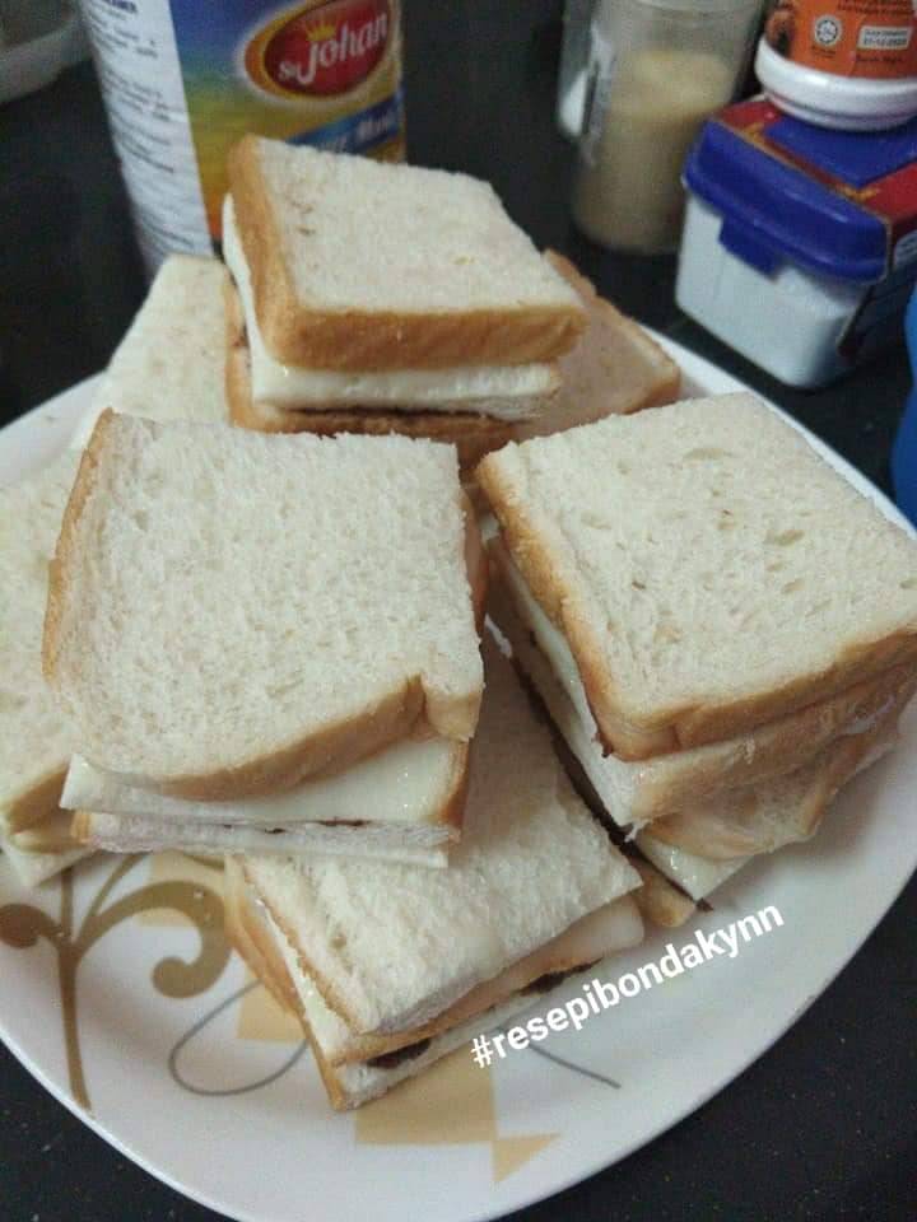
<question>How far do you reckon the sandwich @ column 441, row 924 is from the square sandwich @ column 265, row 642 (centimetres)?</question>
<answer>7.5</answer>
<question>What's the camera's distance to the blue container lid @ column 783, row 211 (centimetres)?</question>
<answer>45.4</answer>
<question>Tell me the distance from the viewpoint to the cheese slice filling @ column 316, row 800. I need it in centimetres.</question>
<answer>33.5</answer>
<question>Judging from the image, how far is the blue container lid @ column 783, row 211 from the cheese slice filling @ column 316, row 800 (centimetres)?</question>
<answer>23.9</answer>
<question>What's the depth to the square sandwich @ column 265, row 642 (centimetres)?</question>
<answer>34.1</answer>
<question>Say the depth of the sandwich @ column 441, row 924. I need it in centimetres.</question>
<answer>34.0</answer>
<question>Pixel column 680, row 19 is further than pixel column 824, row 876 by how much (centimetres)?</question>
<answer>11.2</answer>
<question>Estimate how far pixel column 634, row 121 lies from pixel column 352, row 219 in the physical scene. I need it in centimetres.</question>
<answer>13.0</answer>
